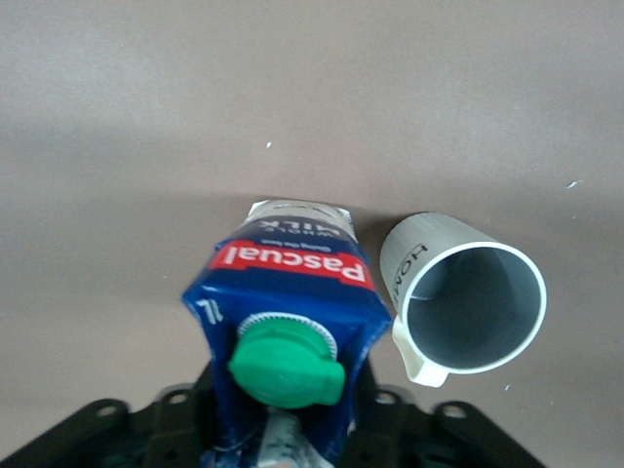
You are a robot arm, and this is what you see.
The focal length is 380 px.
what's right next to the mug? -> a blue Pascual carton
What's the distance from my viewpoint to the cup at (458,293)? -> 0.289 metres
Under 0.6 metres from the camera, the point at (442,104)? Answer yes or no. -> yes
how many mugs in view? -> There is one mug.
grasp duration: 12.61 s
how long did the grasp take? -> 12.61 s
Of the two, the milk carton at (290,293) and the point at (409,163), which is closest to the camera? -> the milk carton at (290,293)
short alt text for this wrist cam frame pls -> Gripper at a milk carton beside a white mug
